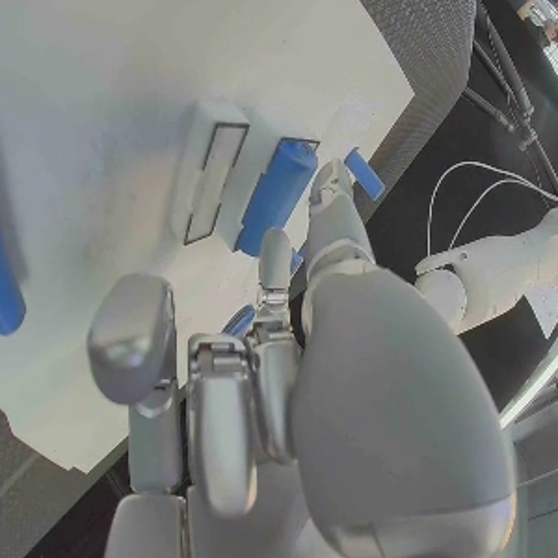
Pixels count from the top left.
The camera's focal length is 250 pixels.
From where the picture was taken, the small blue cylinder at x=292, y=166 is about 11.1 cm away.
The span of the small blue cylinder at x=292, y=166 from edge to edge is 2.0 cm.
